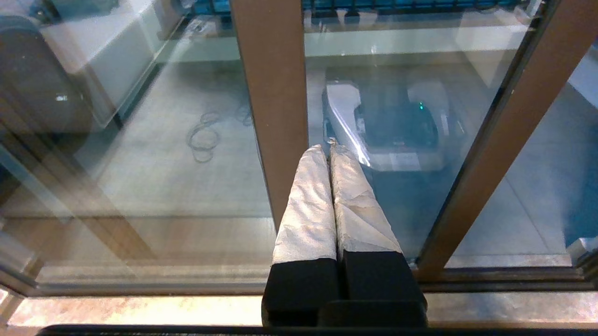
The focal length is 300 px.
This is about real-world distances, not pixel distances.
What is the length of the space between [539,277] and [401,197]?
685 millimetres

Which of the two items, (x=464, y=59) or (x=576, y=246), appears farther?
(x=576, y=246)

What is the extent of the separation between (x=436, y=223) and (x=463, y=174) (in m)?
0.228

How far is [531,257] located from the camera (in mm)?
1074

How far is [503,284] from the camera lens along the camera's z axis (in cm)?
101.6

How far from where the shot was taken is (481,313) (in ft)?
3.111

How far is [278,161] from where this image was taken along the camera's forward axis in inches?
21.04

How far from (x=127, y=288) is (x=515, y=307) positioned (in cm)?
134.3

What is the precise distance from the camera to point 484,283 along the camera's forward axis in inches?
40.03

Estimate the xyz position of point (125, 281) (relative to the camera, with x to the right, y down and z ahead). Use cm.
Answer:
(-63.6, 40.6, 110.6)

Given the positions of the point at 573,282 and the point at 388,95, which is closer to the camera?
the point at 388,95

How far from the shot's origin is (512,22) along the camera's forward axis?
43.4cm

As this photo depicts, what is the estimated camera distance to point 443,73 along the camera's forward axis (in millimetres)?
508

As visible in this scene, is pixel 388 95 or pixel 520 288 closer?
pixel 388 95

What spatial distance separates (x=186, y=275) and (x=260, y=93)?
90.6cm

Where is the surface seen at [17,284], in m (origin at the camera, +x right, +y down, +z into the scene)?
(-0.987, 0.396, 1.057)

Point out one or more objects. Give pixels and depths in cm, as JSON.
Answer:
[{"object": "brown stile", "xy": [276, 93], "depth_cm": 42.6}]

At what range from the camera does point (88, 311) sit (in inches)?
42.30
